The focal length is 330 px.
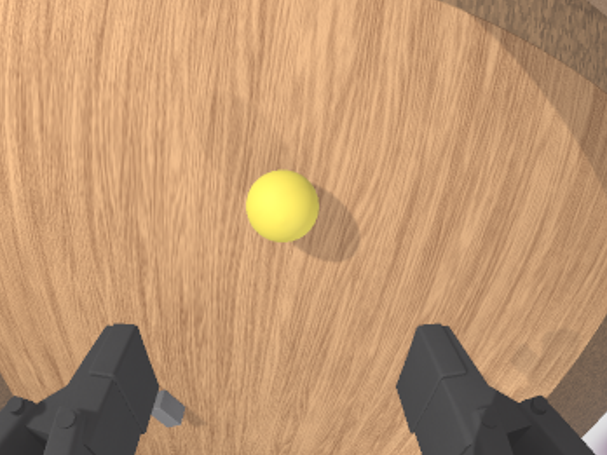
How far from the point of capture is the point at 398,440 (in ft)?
1.527

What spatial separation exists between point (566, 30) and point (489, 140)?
1.459 m

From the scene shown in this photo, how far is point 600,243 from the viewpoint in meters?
0.324

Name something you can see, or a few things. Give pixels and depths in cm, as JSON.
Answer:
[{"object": "ball", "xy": [281, 206], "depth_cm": 23.0}, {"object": "block", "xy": [168, 410], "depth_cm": 36.8}]

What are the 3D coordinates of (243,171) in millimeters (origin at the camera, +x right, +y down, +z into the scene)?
(-50, -47, 274)

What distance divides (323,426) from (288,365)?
152 millimetres

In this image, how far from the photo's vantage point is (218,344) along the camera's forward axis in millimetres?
353

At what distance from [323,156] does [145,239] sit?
18.4 cm

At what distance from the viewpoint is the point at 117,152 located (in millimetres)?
259

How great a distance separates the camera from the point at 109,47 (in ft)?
0.722

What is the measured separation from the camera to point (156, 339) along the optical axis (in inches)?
13.69

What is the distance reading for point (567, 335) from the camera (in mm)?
392

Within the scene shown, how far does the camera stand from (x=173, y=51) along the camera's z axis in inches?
8.99

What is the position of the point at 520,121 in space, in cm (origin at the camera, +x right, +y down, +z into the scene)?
(20.9, -10.4, 26.2)

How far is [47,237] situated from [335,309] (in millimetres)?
326

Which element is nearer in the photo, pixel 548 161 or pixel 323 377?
pixel 548 161

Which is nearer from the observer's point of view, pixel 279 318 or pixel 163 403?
pixel 279 318

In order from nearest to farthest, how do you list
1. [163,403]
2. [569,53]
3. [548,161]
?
[548,161] → [163,403] → [569,53]
